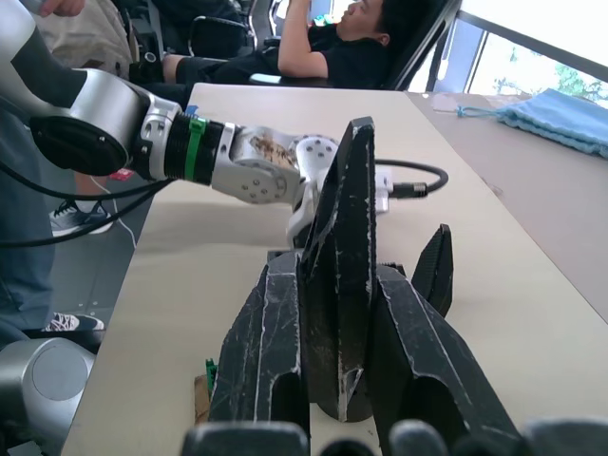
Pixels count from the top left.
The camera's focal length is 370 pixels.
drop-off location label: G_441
Input: What's the camera depth reading for point x=511, y=137? Use a full sentence.
Output: In camera coordinates, point x=511, y=137 has a depth of 23.5 inches.
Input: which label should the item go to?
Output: G_441
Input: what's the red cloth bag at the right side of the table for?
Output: no red one, that cloth is light blue
Input: What's the camera-distance offset of the person seen at x=332, y=37 beyond point x=477, y=203? Use a full sentence.
Output: The distance from the camera to the person seen at x=332, y=37 minus the distance to point x=477, y=203 comes out to 30.2 inches.
Input: For the log: distance between the person seen at x=332, y=37 and point x=445, y=291? Use a full sentence.
Output: Going straight from the person seen at x=332, y=37 to point x=445, y=291 covers 47.5 inches.
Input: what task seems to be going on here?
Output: No clear task visible, just robot arms over a table with someone reclining behind it.
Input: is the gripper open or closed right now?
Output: looks closed
Input: Depth estimate for point x=445, y=291, please. Use a full sentence.
Output: The range from the camera to point x=445, y=291 is 6.9 inches.
